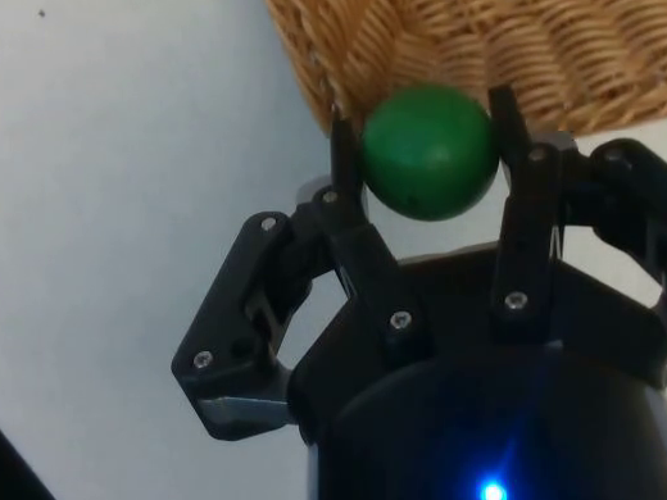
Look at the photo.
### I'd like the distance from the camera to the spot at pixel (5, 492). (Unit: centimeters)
~60.6 centimeters

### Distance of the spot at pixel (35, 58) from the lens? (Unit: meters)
~0.357 meters

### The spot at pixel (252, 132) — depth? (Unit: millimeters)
~370 millimeters

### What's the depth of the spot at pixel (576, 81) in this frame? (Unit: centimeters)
~28.3 centimeters

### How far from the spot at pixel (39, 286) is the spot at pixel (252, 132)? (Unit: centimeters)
~16.8 centimeters

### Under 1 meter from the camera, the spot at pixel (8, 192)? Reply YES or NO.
YES

